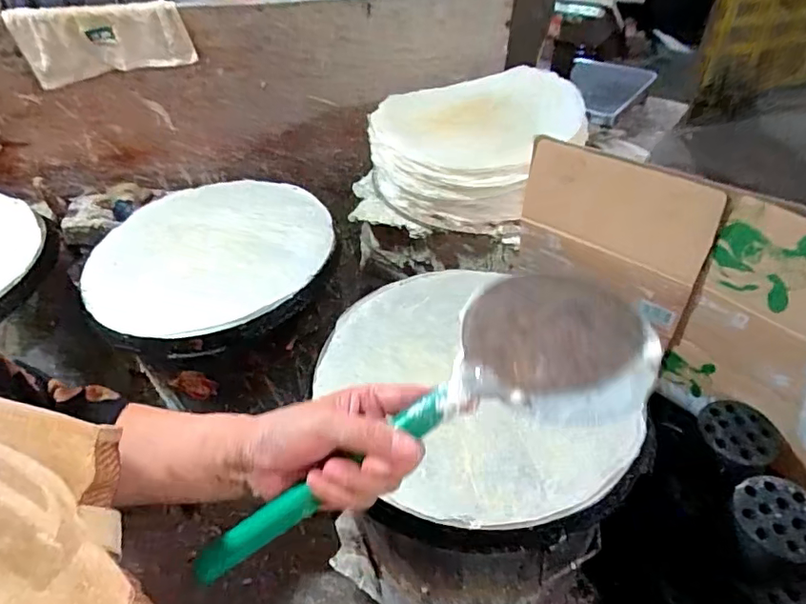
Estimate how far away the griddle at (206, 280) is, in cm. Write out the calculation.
Endpoints: (88, 314), (333, 217)
True size ≈ 40.3 cm
Size in the image = √((333 - 88)² + (314 - 217)²) = 264 px
Focal length ≈ 530 px
Distance from the camera = focal length × true size / size in the image = 530 × 40.3 / 264 = 80.9 cm
